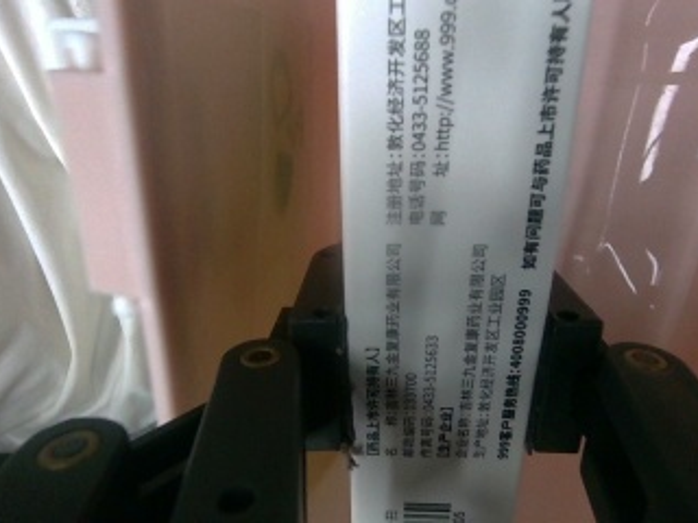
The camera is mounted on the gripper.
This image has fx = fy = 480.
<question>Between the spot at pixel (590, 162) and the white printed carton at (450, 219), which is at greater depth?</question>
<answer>The spot at pixel (590, 162).</answer>
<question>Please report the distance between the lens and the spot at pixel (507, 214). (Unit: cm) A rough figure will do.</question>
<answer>6 cm.</answer>
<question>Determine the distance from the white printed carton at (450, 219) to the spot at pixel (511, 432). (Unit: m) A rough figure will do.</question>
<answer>0.04 m.</answer>
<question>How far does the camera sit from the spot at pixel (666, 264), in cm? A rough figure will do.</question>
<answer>18 cm.</answer>
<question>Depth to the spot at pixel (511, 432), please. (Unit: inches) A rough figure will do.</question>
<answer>3 in.</answer>
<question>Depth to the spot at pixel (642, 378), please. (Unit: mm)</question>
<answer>65 mm.</answer>
